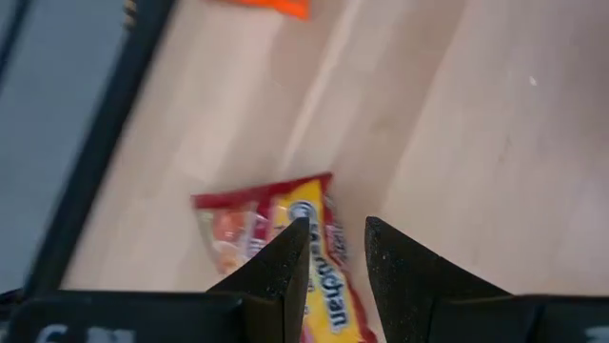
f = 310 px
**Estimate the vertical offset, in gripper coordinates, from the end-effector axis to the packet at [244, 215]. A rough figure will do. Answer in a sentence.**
The up/down offset of the packet at [244, 215] from the tool axis, in the tool frame, is 5 centimeters down.

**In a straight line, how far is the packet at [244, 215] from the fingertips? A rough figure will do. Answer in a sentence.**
From the end effector fingertips to the packet at [244, 215] it is 14 centimeters.

